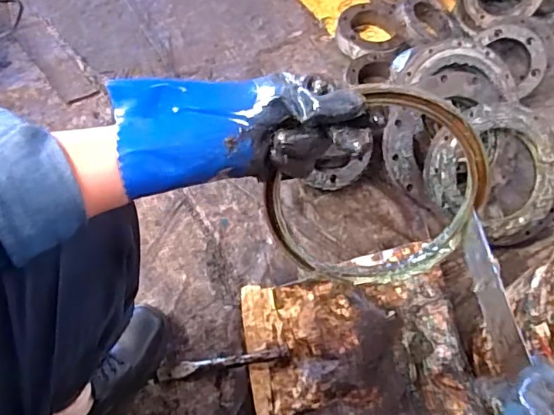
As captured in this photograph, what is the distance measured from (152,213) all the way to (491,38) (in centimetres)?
73.8

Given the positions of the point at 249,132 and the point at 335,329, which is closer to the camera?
the point at 249,132

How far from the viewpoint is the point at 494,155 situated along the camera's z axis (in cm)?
92.6

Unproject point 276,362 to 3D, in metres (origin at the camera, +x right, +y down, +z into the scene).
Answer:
(-0.002, 0.238, 0.777)

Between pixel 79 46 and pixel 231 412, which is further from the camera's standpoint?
pixel 79 46

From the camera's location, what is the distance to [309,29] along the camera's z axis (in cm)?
118.1

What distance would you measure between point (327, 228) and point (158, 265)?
305 millimetres

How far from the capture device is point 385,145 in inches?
34.93

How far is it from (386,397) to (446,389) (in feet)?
0.30

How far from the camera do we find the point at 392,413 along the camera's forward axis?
0.75m

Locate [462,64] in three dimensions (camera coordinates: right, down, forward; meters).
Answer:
(0.334, -0.259, 0.929)

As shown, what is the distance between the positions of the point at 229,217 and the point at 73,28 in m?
0.63

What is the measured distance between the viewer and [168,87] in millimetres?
395

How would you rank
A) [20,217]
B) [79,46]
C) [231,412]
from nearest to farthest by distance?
[20,217]
[231,412]
[79,46]

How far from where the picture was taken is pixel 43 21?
3.782 feet

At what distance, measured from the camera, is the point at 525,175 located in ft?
3.25

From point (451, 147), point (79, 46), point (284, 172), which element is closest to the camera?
point (284, 172)

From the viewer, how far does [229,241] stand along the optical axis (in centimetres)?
89.2

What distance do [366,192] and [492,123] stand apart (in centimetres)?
24.2

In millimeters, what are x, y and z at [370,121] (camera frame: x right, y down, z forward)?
(74, -69, 406)

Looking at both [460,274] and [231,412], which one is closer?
[231,412]

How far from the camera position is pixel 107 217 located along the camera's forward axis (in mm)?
425

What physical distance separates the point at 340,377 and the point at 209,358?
0.20m
